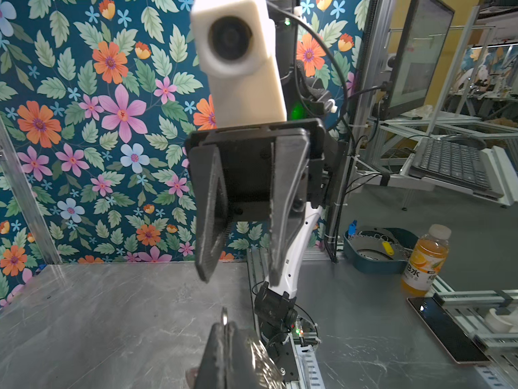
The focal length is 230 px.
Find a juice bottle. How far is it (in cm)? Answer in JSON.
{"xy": [428, 257], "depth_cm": 59.1}
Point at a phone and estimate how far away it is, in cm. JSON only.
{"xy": [464, 352], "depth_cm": 51.6}
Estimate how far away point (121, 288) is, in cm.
70.5
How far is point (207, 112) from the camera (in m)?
0.637
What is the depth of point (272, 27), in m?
0.115
